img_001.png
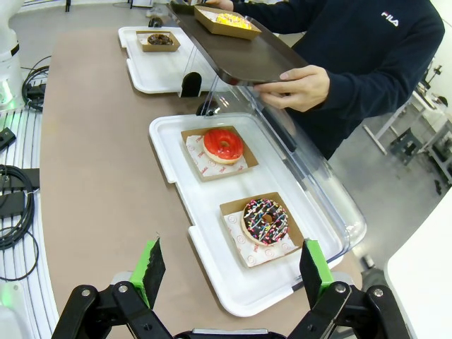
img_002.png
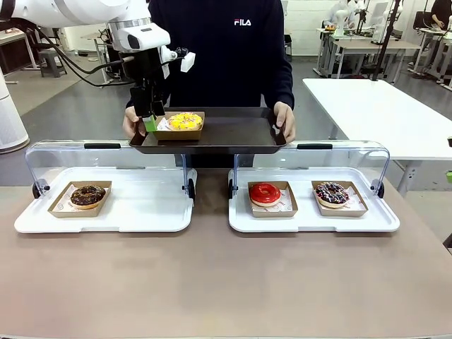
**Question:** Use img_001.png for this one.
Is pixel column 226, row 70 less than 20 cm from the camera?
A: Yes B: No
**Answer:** B

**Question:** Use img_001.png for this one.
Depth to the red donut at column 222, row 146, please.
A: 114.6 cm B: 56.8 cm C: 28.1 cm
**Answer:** B

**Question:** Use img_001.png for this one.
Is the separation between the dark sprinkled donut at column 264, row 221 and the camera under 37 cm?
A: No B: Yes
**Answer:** A

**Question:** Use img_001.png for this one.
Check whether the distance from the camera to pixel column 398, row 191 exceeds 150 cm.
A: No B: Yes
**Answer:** B

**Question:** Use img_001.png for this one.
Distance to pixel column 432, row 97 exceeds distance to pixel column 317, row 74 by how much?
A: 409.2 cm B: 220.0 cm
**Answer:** B

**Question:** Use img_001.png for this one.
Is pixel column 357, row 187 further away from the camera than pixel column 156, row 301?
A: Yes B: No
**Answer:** A

